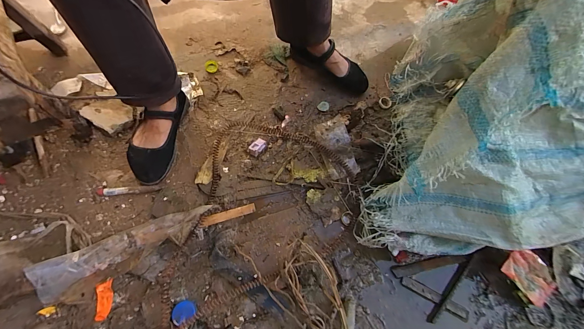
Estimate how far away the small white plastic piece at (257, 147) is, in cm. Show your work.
Opposite edges: (249, 154), (265, 140)
True span ≈ 4.9 cm
Apparent span = √((265 − 249)² + (154 − 140)²) = 21 px
Focal length ≈ 250 px
Depth = focal length × true span ÷ apparent span = 250 × 4.9 ÷ 21 = 58.3 cm
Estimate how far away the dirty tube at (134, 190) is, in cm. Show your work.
Opposite edges: (96, 192), (161, 189)
True span ≈ 13.4 cm
Apparent span = √((161 − 96)² + (192 − 189)²) = 65 px
Depth = focal length × true span ÷ apparent span = 250 × 13.4 ÷ 65 = 51.5 cm
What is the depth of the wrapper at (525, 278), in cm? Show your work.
Opposite edges: (510, 253), (550, 295)
True span ≈ 11.8 cm
Apparent span = √((550 − 510)² + (295 − 253)²) = 58 px
Depth = focal length × true span ÷ apparent span = 250 × 11.8 ÷ 58 = 50.9 cm
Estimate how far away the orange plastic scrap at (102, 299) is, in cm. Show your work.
Opposite edges: (105, 281), (103, 320)
True span ≈ 6.9 cm
Apparent span = √((105 − 103)² + (320 − 281)²) = 39 px
Depth = focal length × true span ÷ apparent span = 250 × 6.9 ÷ 39 = 44.2 cm
